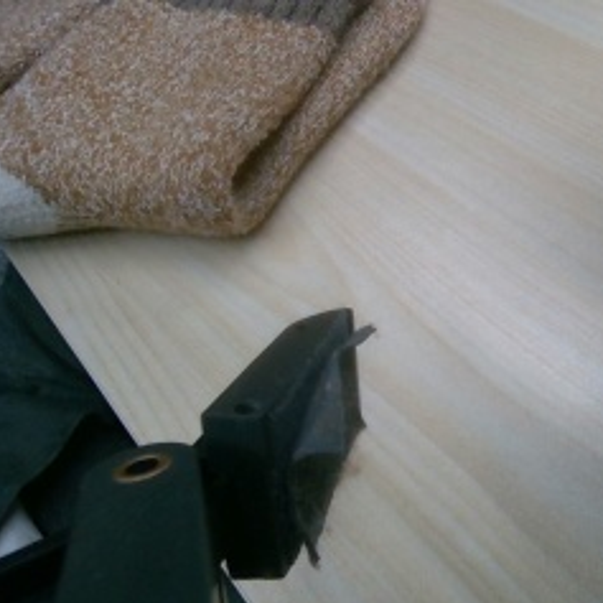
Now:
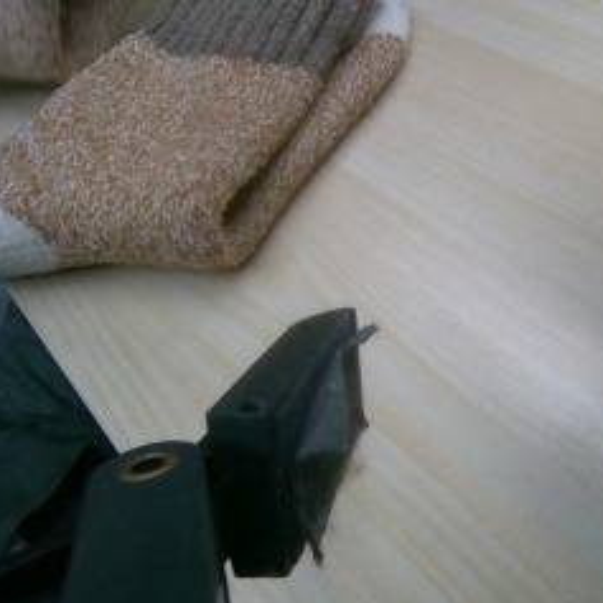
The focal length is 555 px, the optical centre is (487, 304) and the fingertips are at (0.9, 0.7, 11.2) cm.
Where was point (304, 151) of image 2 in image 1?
[317, 114]
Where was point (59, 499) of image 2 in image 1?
[58, 471]
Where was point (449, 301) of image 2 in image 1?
[468, 276]
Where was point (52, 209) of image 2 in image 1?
[52, 168]
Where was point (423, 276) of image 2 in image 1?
[441, 249]
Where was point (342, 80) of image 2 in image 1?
[357, 40]
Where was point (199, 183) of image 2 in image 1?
[208, 145]
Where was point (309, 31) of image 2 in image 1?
out of view
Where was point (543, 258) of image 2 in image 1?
[567, 234]
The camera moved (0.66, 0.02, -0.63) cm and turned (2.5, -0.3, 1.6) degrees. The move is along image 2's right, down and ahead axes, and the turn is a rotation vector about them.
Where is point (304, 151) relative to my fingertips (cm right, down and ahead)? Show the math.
In image 1: (317, 114)
Lens distortion: small
With the camera's turn undone = (317, 114) rotated by (-2.5, 0.3, -1.6) degrees = (318, 146)
Disparity in x = 318 - 304 = 14 px
Pixels from centre = 318 - 487 = -169 px
Depth = (focal length * move right - pixels from centre * move ahead) / disparity = (555 * 0.66 - (-169) * (-0.63)) / 14 = (366.3 - 106.47) / 14 = 259.83 / 14 = 18.6 cm
Right of the camera = (x - centre x) * depth / focal length = (304 - 487) * 18.6 / 555 = -6.1 cm
Down from the camera = (y - centre y) * depth / focal length = (151 - 304) * 18.6 / 555 = -5.1 cm
Offset = (right, down, depth) - fingertips = (-6.1, -5.1, 18.6) - (0.9, 0.7, 11.2) = (-7.0, -5.8, 7.4) cm
Between the fingers? no
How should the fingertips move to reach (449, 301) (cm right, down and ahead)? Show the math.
In image 1: (468, 276)
Lens distortion: small
With the camera's turn undone = (468, 276) rotated by (-2.5, 0.3, -1.6) degrees = (470, 301)
Disparity in x = 470 - 449 = 21 px
Pixels from centre = 470 - 487 = -17 px
Depth = (focal length * move right - pixels from centre * move ahead) / disparity = (555 * 0.66 - (-17) * (-0.63)) / 21 = (366.3 - 10.71) / 21 = 355.59 / 21 = 16.9 cm
Right of the camera = (x - centre x) * depth / focal length = (449 - 487) * 16.9 / 555 = -1.2 cm
Down from the camera = (y - centre y) * depth / focal length = (301 - 304) * 16.9 / 555 = -0.1 cm
Offset = (right, down, depth) - fingertips = (-1.2, -0.1, 16.9) - (0.9, 0.7, 11.2) = (-2.1, -0.8, 5.7) cm
Between the fingers? no
